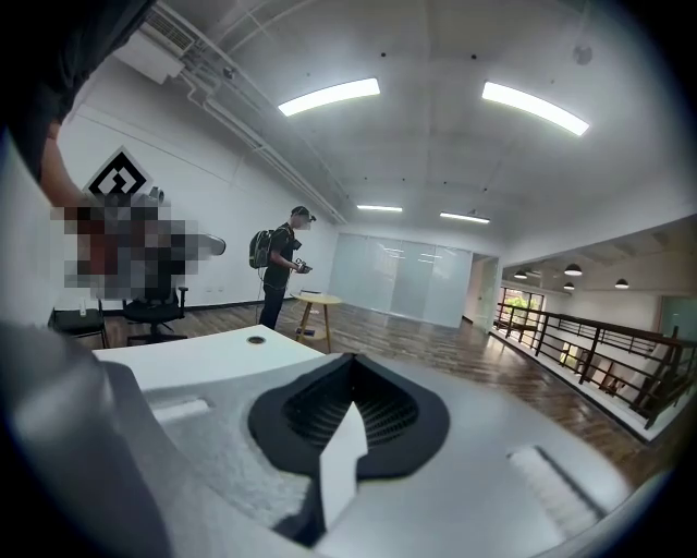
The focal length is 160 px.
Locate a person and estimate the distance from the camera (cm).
[283, 262], 144 centimeters
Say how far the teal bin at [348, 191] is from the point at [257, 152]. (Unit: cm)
No teal bin in view.
